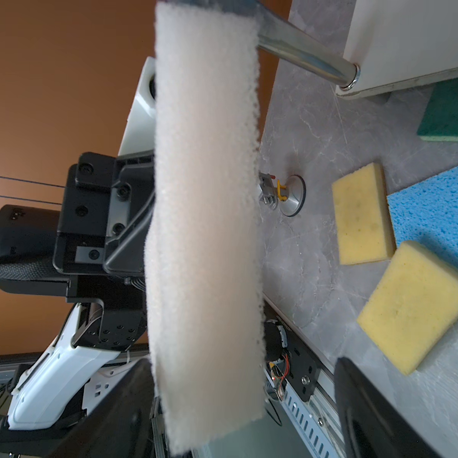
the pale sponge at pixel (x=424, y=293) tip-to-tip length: 11 centimeters
